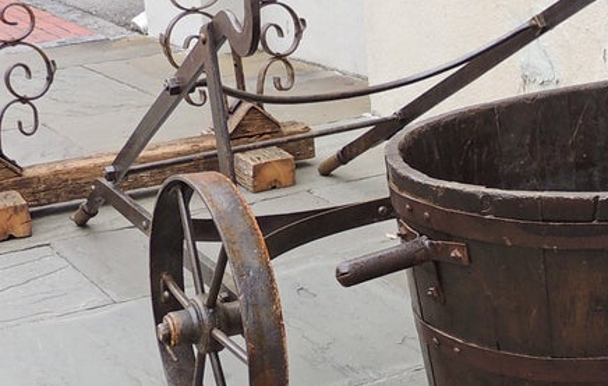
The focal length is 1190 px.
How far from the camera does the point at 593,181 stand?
3.11m

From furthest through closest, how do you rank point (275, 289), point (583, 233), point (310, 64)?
point (310, 64) > point (275, 289) > point (583, 233)

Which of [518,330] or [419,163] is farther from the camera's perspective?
[419,163]

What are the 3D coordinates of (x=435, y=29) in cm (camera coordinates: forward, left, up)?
(570, -63, 78)

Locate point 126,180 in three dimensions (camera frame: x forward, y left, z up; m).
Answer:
(5.24, 0.77, 0.05)

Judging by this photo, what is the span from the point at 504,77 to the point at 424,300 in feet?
9.22

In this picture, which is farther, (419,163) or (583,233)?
(419,163)

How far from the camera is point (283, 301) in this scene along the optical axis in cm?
409

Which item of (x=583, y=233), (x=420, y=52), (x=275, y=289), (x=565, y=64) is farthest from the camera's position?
(x=420, y=52)

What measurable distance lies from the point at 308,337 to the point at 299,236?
2.22ft

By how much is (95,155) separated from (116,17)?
4.79m

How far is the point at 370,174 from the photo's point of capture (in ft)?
17.7

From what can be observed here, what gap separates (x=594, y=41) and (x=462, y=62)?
1.35 m

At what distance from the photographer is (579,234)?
2.22 m

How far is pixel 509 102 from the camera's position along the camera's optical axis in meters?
2.98

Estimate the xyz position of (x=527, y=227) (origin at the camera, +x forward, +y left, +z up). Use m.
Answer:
(2.25, -0.43, -0.07)

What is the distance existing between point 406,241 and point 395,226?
7.46 feet

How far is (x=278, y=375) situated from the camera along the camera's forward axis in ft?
8.70

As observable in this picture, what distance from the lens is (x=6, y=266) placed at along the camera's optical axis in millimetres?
4632

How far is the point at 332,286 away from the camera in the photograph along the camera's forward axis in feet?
13.7

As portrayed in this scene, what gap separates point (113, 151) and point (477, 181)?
286 centimetres

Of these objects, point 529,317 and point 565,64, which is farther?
point 565,64

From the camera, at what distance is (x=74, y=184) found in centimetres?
523
